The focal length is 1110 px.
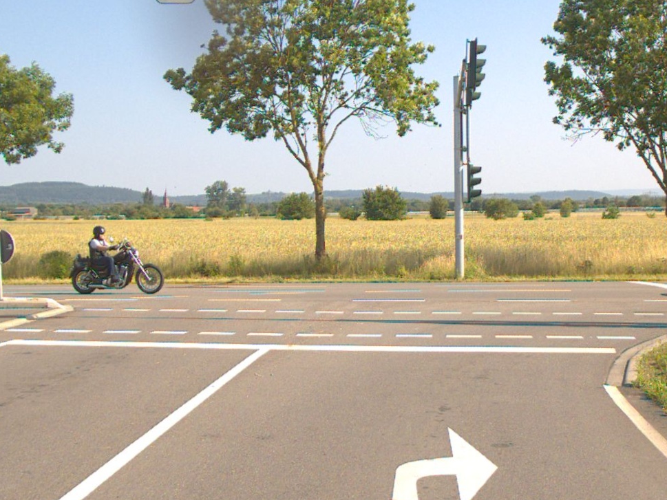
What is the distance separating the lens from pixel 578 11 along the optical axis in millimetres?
42613

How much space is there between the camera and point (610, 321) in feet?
56.2

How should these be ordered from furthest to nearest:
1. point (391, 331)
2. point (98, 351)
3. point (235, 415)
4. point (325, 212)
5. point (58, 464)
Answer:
point (325, 212)
point (391, 331)
point (98, 351)
point (235, 415)
point (58, 464)

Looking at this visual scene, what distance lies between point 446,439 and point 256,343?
6.55 metres

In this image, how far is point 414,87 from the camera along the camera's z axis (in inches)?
1769

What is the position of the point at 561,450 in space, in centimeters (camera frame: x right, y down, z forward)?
(158, 133, 765)

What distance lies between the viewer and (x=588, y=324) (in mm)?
16622

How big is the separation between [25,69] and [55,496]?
43040 millimetres

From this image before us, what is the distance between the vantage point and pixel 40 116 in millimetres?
45004

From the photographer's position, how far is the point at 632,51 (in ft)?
127

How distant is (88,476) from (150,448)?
965mm

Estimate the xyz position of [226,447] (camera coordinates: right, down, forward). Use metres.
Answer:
(-0.74, 1.30, 7.76)

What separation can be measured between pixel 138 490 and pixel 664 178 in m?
40.1

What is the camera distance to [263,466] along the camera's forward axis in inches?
284

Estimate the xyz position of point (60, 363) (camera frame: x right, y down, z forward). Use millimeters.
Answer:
(-2960, 1178, 12324)

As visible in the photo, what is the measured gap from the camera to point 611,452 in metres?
7.55

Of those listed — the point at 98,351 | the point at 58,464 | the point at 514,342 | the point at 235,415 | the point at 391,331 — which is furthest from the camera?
the point at 391,331

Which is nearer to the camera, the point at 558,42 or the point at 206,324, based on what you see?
the point at 206,324

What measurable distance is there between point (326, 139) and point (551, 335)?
96.1 feet

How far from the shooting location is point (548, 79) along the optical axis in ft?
146

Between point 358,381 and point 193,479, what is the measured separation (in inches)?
170

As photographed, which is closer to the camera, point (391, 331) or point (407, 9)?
point (391, 331)

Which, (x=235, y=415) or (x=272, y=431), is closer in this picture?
(x=272, y=431)
